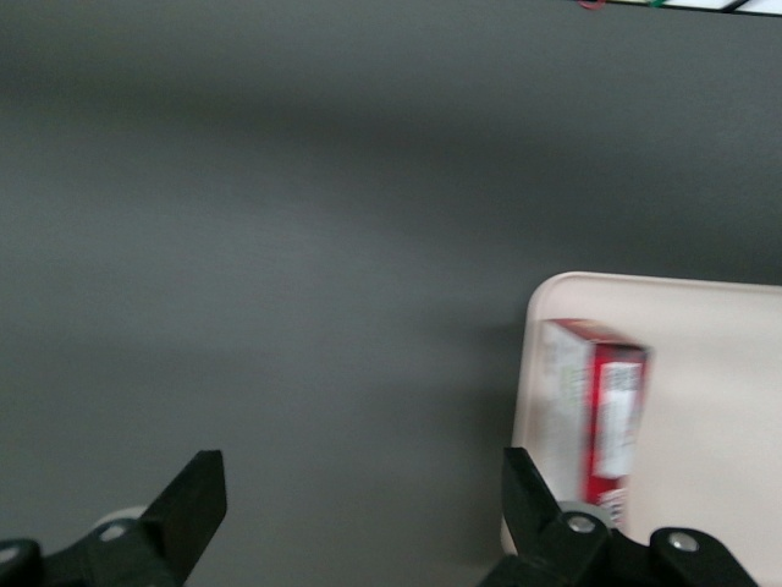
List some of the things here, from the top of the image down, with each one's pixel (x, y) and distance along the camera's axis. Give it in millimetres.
red and white box: [594, 379]; 322 mm
beige plastic tray: [709, 454]; 402 mm

